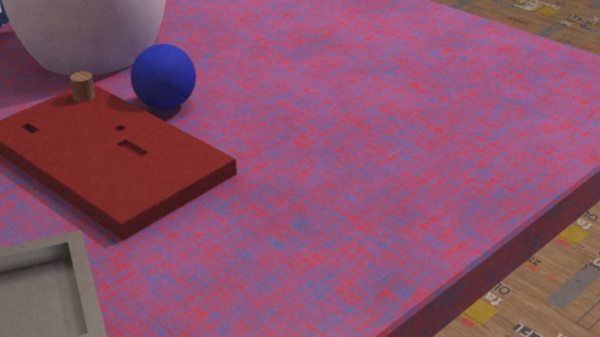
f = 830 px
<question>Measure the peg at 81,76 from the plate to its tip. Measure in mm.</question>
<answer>approx. 15 mm</answer>
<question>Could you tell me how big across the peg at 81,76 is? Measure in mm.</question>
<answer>approx. 14 mm</answer>
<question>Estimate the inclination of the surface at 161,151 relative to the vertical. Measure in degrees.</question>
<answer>approx. 90 deg</answer>
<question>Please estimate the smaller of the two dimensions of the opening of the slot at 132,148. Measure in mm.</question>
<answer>approx. 7 mm</answer>
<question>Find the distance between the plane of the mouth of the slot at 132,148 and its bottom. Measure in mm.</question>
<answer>approx. 3 mm</answer>
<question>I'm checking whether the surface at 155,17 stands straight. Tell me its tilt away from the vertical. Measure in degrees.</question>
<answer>approx. 14 deg</answer>
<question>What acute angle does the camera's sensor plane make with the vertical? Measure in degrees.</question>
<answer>approx. 34 deg</answer>
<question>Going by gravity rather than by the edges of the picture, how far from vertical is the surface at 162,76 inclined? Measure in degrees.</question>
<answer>approx. 27 deg</answer>
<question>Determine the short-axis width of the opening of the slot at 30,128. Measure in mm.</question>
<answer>approx. 6 mm</answer>
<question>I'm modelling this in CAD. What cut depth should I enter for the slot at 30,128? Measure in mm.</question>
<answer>approx. 5 mm</answer>
